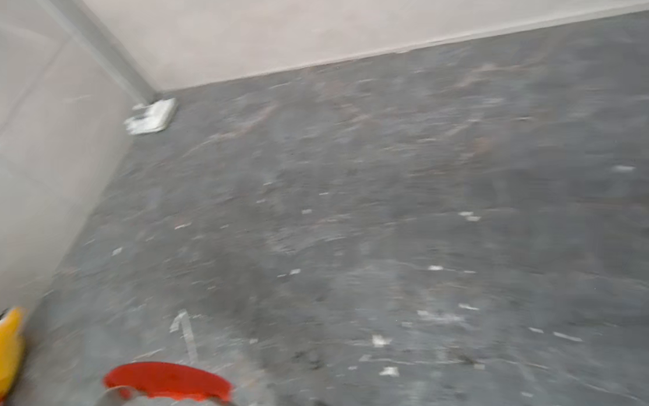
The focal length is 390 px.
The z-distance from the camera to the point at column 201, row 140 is 621 millimetres.
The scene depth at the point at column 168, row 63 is 737 millimetres.
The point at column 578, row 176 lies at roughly 347 millimetres from the camera.
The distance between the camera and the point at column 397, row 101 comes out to 473 millimetres.
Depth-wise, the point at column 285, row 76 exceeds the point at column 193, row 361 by 197 millimetres.
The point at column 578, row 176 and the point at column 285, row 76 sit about 400 millimetres from each other.
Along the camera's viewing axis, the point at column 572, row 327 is 295 millimetres out.
